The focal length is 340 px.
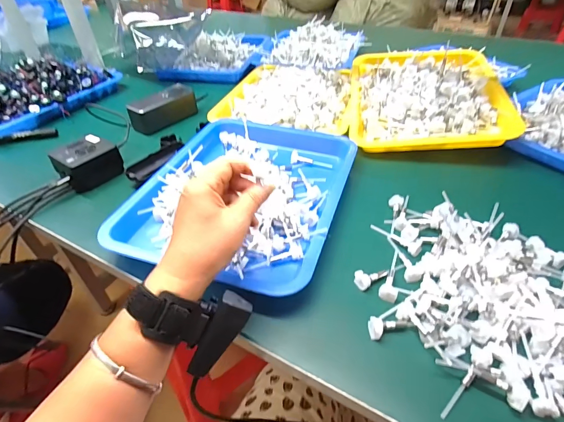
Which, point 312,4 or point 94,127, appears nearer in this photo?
point 94,127

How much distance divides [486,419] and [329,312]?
0.502ft

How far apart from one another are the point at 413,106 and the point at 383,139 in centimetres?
8.3

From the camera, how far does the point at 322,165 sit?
540 millimetres

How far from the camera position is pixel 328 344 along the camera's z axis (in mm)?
327

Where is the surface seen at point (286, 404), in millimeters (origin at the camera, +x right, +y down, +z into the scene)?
(6, 287, 501)

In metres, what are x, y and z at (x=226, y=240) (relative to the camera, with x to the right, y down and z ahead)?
(-0.046, 0.025, 0.280)

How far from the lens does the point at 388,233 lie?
1.398ft

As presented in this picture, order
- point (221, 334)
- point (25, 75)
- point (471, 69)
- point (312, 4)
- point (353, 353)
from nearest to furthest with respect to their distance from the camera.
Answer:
1. point (221, 334)
2. point (353, 353)
3. point (471, 69)
4. point (25, 75)
5. point (312, 4)

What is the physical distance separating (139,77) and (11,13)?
17.57 inches

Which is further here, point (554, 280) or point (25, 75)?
point (25, 75)

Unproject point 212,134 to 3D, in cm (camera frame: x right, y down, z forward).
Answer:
(-12.2, -13.5, 59.3)

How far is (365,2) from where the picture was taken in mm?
1908

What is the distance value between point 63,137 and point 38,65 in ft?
0.77

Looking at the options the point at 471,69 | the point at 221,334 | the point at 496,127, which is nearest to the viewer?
the point at 221,334

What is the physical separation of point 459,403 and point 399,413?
0.165ft

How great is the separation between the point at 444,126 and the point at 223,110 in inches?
15.84

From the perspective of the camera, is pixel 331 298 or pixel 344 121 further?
pixel 344 121

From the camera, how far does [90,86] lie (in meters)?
0.77

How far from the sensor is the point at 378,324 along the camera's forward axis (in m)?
0.32

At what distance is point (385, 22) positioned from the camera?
6.188 ft

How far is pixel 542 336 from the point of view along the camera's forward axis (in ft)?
0.98

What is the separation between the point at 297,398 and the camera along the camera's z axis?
514mm
